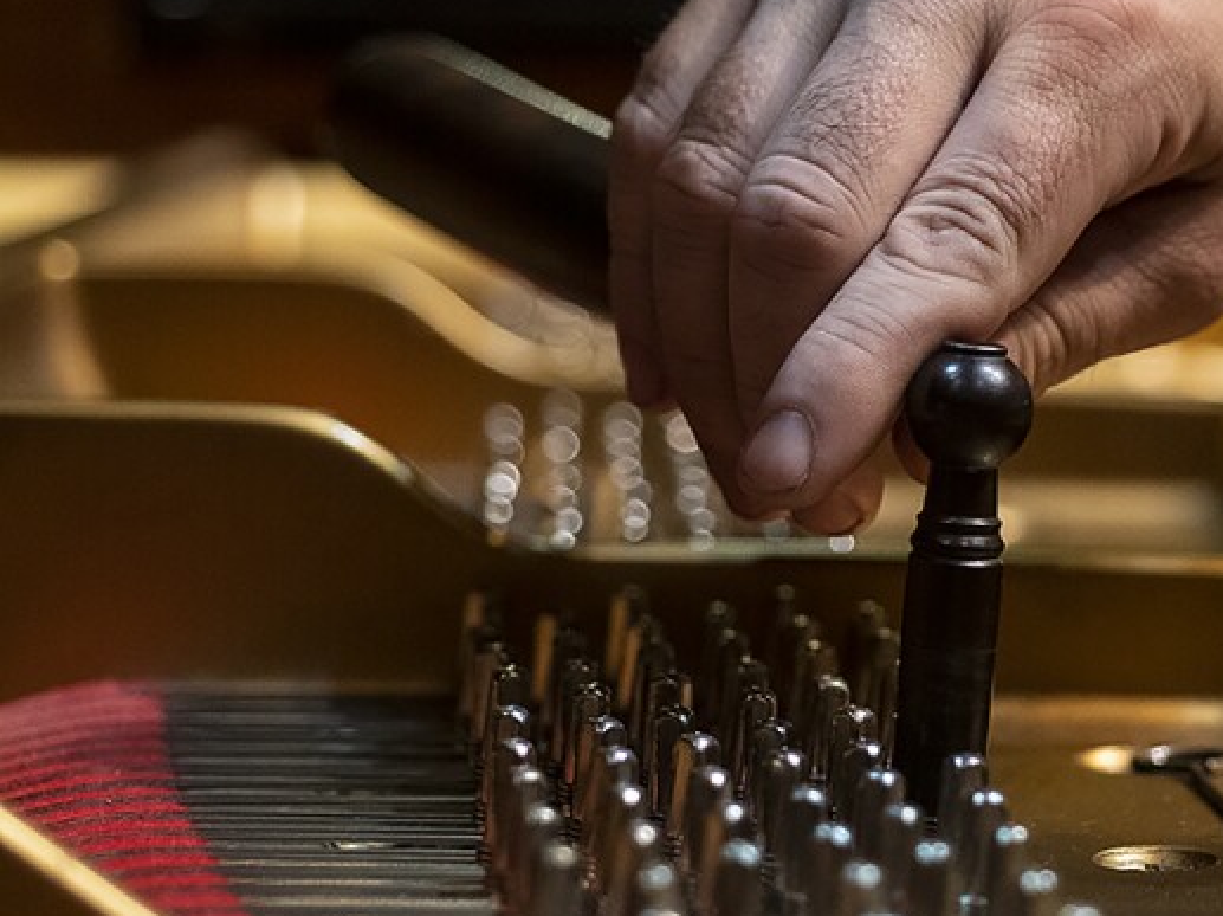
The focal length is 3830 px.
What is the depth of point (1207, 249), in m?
0.743
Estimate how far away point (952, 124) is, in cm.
69.9
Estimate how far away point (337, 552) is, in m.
0.742
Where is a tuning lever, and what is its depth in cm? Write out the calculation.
Pixel: (956, 555)
Edge pixels: (933, 805), (975, 346)
Span in pixels = √((975 − 933)² + (805 − 346)²) = 461 px
Physical span ≈ 7.8 cm
Depth = focal length × physical span ÷ span in pixels = 3830 × 7.8 ÷ 461 = 64.8 cm
